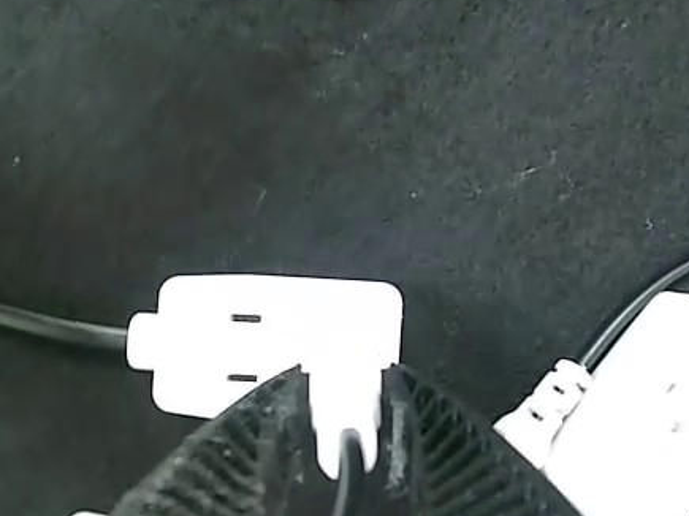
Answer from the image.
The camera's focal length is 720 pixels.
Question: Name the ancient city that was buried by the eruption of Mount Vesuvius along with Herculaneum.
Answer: Pompeii was buried along with Herculaneum in AD 79.

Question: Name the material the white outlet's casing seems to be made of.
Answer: Hard plastic, it seems.

Question: the depth at the black counter at <532, 83>? Answer in mm. Number only.
Answer: 156

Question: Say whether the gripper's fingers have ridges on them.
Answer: Yes, they're ridged.

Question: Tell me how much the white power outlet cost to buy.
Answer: I can't tell what it cost from a photo.

